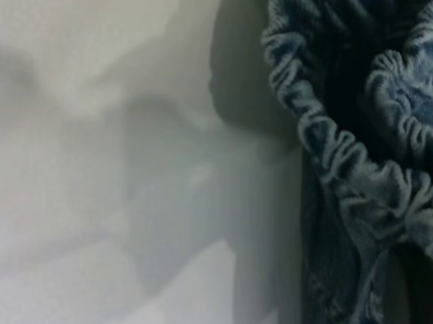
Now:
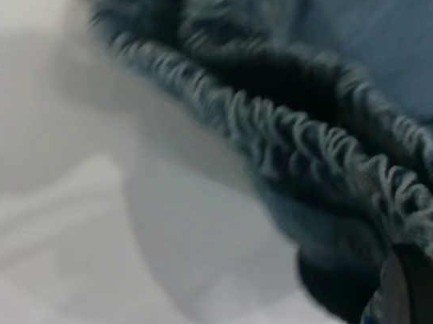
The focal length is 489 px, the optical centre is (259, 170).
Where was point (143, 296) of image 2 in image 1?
out of view
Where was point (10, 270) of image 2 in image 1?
out of view
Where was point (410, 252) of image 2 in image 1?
on the gripper
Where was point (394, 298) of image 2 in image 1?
on the gripper
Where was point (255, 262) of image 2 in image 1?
out of view
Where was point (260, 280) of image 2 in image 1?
out of view
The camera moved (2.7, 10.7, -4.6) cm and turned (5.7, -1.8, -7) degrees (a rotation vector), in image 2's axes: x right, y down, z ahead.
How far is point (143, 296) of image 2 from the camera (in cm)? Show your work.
Same point in image 1: out of view, so can't triangulate
Depth by eye ≈ 24.9 cm
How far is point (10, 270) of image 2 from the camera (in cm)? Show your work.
Same point in image 1: out of view, so can't triangulate
Depth by eye ≈ 19.4 cm
